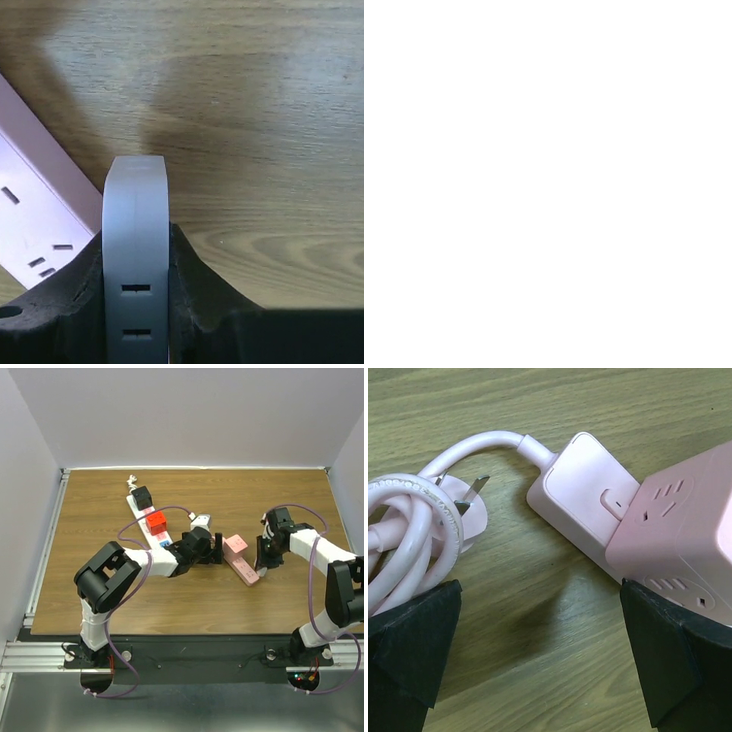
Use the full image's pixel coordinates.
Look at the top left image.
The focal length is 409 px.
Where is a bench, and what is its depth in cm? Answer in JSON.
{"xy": [318, 85], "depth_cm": 12.9}
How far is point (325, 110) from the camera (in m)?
0.13
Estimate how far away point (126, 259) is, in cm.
10.2
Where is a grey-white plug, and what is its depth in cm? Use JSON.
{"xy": [135, 203], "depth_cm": 10.3}
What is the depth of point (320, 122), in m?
0.14
